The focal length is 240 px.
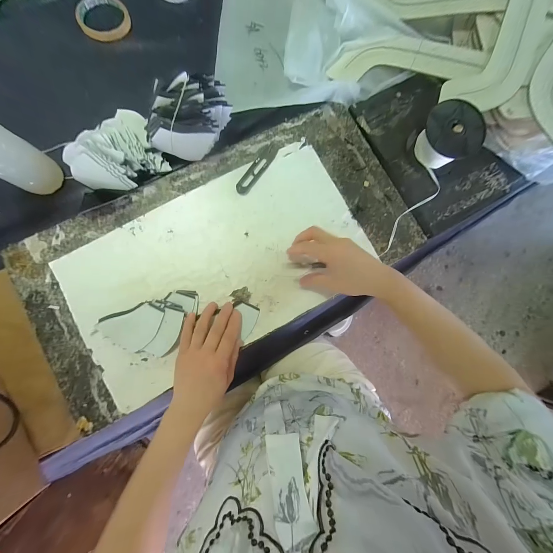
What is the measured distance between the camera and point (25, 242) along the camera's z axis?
363 millimetres

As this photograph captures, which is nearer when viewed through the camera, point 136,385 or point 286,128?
point 136,385

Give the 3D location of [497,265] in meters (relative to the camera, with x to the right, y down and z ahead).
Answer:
(1.154, -0.059, 1.265)

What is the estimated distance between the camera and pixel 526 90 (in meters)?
0.41

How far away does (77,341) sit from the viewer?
0.35 m

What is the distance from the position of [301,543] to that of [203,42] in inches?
27.73

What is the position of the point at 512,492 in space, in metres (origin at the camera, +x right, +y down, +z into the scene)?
(0.165, 0.151, 0.170)

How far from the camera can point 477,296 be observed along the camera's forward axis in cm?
123.9

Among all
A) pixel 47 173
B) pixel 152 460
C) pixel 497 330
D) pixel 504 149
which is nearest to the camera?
pixel 152 460

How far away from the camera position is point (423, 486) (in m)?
0.18

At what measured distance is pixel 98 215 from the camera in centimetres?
37.6

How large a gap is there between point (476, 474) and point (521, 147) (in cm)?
53.7

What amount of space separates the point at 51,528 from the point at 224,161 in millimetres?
876

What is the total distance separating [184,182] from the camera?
0.39 meters

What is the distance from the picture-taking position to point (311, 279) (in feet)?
1.19

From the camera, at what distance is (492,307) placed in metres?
1.25

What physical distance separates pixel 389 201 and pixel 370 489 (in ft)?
1.28

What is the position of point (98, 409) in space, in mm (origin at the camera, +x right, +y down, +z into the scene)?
(-252, 188, 342)

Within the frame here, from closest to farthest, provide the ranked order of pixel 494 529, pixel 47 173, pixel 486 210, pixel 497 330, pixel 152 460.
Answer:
1. pixel 494 529
2. pixel 152 460
3. pixel 47 173
4. pixel 486 210
5. pixel 497 330

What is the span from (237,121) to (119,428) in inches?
23.02

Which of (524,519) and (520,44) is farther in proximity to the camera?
(520,44)

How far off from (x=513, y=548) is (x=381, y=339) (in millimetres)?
1056

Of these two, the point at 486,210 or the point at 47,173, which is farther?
the point at 486,210
